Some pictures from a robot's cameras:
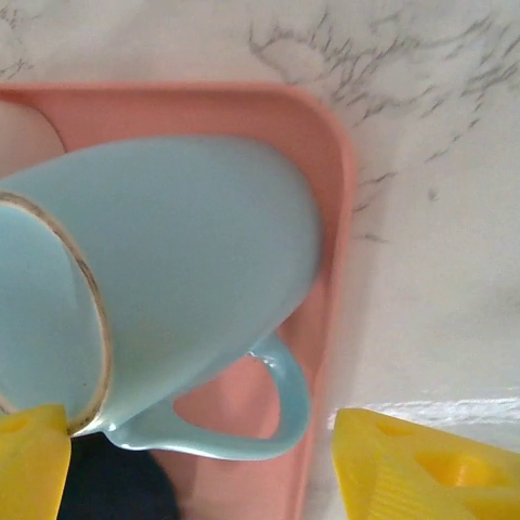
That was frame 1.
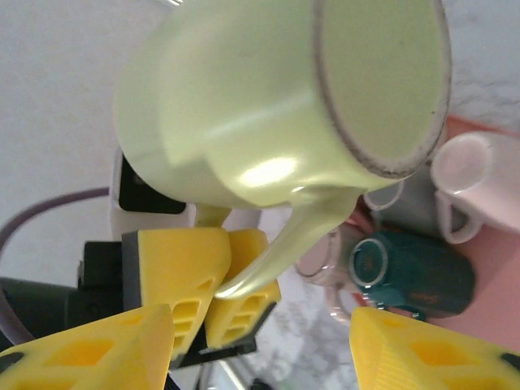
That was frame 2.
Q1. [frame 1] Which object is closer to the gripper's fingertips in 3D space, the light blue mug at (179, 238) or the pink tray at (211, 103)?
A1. The light blue mug

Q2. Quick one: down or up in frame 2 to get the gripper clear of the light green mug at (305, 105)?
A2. Down

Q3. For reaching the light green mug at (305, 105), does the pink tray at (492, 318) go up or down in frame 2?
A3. Up

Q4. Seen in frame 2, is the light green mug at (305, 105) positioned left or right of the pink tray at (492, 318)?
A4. Left

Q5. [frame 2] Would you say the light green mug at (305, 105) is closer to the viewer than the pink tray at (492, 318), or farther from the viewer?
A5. Closer

